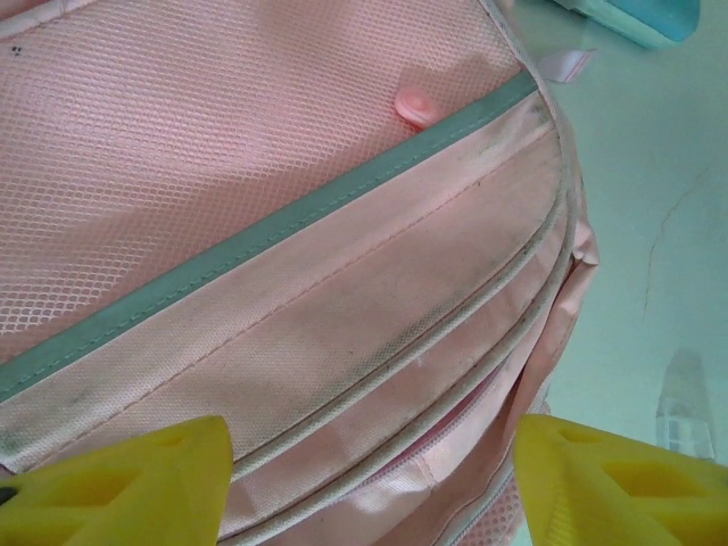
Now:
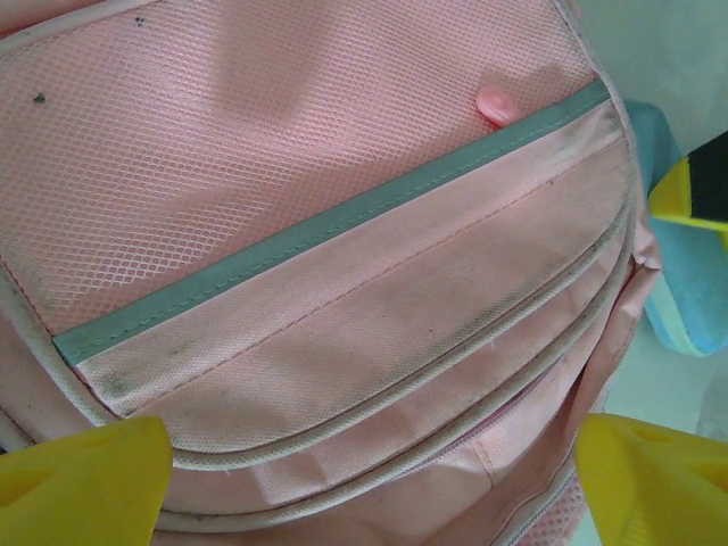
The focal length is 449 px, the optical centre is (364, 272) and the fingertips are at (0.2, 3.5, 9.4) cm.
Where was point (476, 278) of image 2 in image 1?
[399, 292]
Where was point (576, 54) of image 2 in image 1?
[499, 45]
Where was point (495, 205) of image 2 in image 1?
[419, 212]
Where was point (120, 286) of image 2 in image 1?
[12, 335]
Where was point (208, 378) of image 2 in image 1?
[115, 423]
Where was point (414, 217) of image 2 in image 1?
[331, 233]
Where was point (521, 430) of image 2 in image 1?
[462, 439]
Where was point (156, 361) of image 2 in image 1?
[53, 411]
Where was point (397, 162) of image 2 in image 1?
[311, 175]
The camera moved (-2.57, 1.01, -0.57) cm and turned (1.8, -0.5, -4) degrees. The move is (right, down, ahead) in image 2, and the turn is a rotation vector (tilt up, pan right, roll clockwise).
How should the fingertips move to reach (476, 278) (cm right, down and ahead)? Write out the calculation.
Same point in image 1: (399, 292)
Lens distortion: small
Without the rotation = (399, 292) rotated by (-1.8, 0.5, 4) degrees = (401, 309)
Shift in x = 401 - 476 = -75 px
Pixels from centre = 401 - 364 = 37 px
Depth = (focal length * move right - pixels from centre * move ahead) / shift = (449 * (-2.57) - 37 * (-0.57)) / (-75) = (-1153.93 - (-21.09)) / (-75) = -1132.84 / (-75) = 15.1 cm
Right of the camera = (x - centre x) * depth / focal length = (476 - 364) * 15.1 / 449 = 3.8 cm
Down from the camera = (y - centre y) * depth / focal length = (278 - 272) * 15.1 / 449 = 0.2 cm
Offset = (right, down, depth) - fingertips = (3.8, 0.2, 15.1) - (0.2, 3.5, 9.4) = (3.6, -3.3, 5.7) cm
Is that point where the fingertips would close? no
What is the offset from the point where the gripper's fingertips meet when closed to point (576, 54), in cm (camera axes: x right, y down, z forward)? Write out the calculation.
Same point in image 1: (499, 45)
Lens distortion: small
Without the rotation = (499, 45) rotated by (-1.8, 0.5, 4) degrees = (516, 72)
Shift in x = 516 - 576 = -60 px
Pixels from centre = 516 - 364 = 152 px
Depth = (focal length * move right - pixels from centre * move ahead) / shift = (449 * (-2.57) - 152 * (-0.57)) / (-60) = (-1153.93 - (-86.64)) / (-60) = -1067.29 / (-60) = 17.8 cm
Right of the camera: about 8.5 cm
Down from the camera: about -8.7 cm
Offset = (right, down, depth) - fingertips = (8.5, -8.7, 17.8) - (0.2, 3.5, 9.4) = (8.3, -12.2, 8.4) cm
Is that point where the fingertips would close? no
